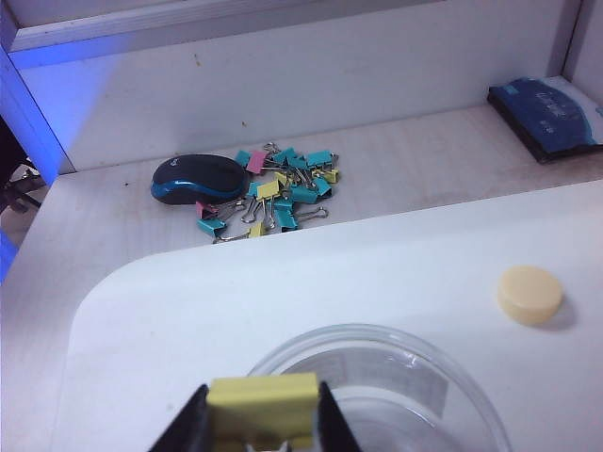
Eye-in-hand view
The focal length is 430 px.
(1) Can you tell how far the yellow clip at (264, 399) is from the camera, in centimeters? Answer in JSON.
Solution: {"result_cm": 9.5}
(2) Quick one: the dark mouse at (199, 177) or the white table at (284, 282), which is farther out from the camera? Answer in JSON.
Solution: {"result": "dark mouse"}
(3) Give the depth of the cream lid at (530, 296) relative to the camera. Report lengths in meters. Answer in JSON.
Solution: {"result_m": 0.236}
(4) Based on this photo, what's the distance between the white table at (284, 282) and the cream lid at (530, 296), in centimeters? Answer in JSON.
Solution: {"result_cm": 14.5}
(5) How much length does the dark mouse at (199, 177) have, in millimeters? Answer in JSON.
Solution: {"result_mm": 99}
